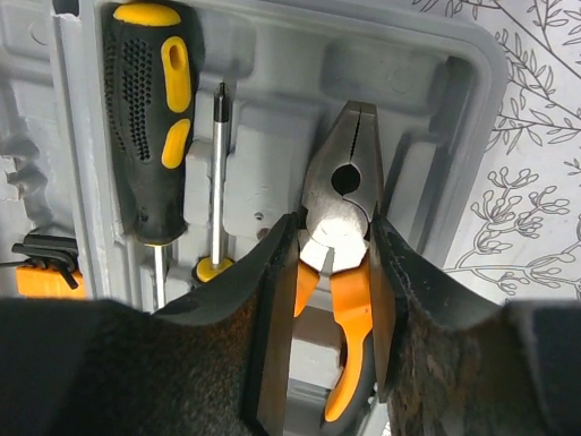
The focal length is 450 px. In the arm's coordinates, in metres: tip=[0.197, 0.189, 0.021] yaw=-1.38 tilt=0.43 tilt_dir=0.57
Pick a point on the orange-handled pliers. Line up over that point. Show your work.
Orange-handled pliers: pixel (344, 178)
Where the gripper would land: (334, 224)
Gap right in the image ≈ 0.004 m
Gap up in the image ≈ 0.019 m
Image right, in the arm's axes = (cos(yaw), sin(yaw)) = (cos(-1.38), sin(-1.38)) = (0.190, -0.982)
Image up, in the arm's axes = (-sin(yaw), cos(yaw)) = (0.982, 0.190)
Move = gap right × image right + gap up × image up = 0.004 × (0.190, -0.982) + 0.019 × (0.982, 0.190) = (0.019, 0.000) m
Target = tip + move = (0.197, 0.189) + (0.019, 0.000) = (0.216, 0.189) m
Length of the move = √(0.019² + 0.000²) = 0.019 m
Lined up before the move (within 0.02 m)? 0.019 < 0.02, so yes
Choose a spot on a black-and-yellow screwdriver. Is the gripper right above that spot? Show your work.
Black-and-yellow screwdriver: pixel (150, 76)
Where the gripper would land: (334, 224)
Gap right in the image ≈ -0.054 m
Gap up in the image ≈ 0.050 m
Image right, in the arm's axes = (cos(yaw), sin(yaw)) = (cos(-1.38), sin(-1.38)) = (0.190, -0.982)
Image up, in the arm's axes = (-sin(yaw), cos(yaw)) = (0.982, 0.190)
Move = gap right × image right + gap up × image up = -0.054 × (0.190, -0.982) + 0.050 × (0.982, 0.190) = (0.039, 0.063) m
Target = tip + move = (0.197, 0.189) + (0.039, 0.063) = (0.236, 0.252) m
Length of the move = √(0.039² + 0.063²) = 0.074 m
Lined up (within 0.02 m)? 0.074 ≥ 0.02, so no
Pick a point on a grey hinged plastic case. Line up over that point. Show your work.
Grey hinged plastic case: pixel (296, 53)
Where the gripper would land: (334, 224)
Gap right in the image ≈ -0.014 m
Gap up in the image ≈ 0.054 m
Image right, in the arm's axes = (cos(yaw), sin(yaw)) = (cos(-1.38), sin(-1.38)) = (0.190, -0.982)
Image up, in the arm's axes = (-sin(yaw), cos(yaw)) = (0.982, 0.190)
Move = gap right × image right + gap up × image up = -0.014 × (0.190, -0.982) + 0.054 × (0.982, 0.190) = (0.050, 0.024) m
Target = tip + move = (0.197, 0.189) + (0.050, 0.024) = (0.247, 0.213) m
Length of the move = √(0.050² + 0.024²) = 0.055 m
Lined up before the move (within 0.02 m)? 0.055 ≥ 0.02, so no
